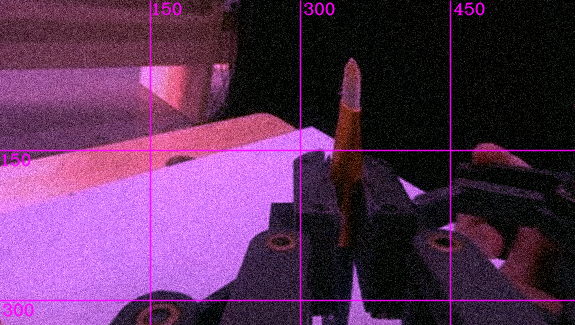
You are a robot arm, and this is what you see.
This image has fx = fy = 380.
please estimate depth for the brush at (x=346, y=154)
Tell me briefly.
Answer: Looks like 0.09m.
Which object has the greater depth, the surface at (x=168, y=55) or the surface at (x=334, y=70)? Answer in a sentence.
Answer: The surface at (x=168, y=55), it's more distant.
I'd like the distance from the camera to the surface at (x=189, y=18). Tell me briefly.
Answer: Roughly 1.70m.
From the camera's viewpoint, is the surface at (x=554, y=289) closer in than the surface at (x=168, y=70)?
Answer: yep
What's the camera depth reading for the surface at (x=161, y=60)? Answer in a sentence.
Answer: It's about 1.71m away.
